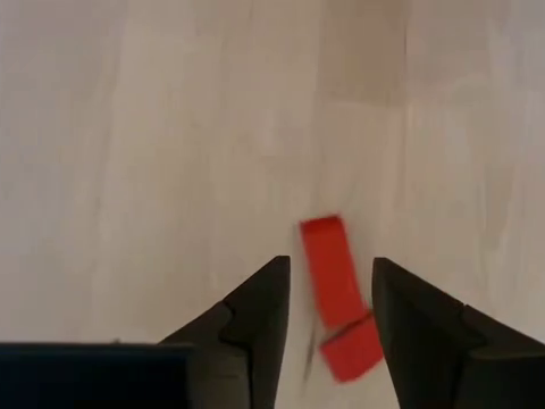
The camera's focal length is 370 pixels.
Out of the spot at (330, 282) and the spot at (526, 60), closest to the camera is the spot at (330, 282).
The spot at (442, 234) has a depth from the camera of 7.2 inches.
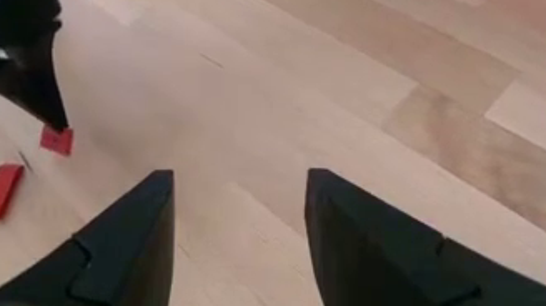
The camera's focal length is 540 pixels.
Out of the spot at (237, 255) and the spot at (153, 2), closest to the camera is the spot at (237, 255).
The spot at (109, 183) has a depth from the camera of 15.8 inches.
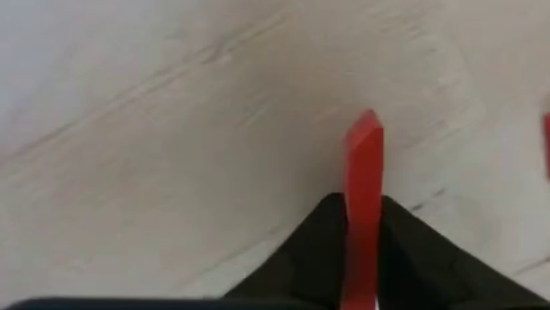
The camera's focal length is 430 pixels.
The spot at (43, 242) has a depth from the camera of 4.2 inches.
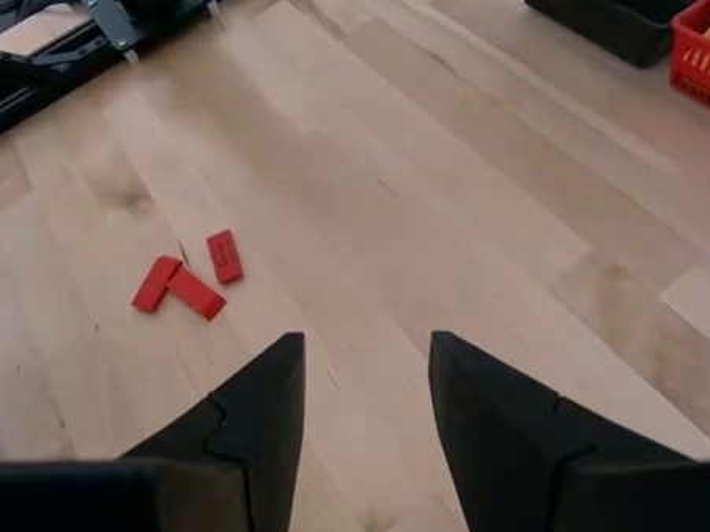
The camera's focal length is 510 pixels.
The spot at (688, 274) has a depth from the camera of 13.5 inches.
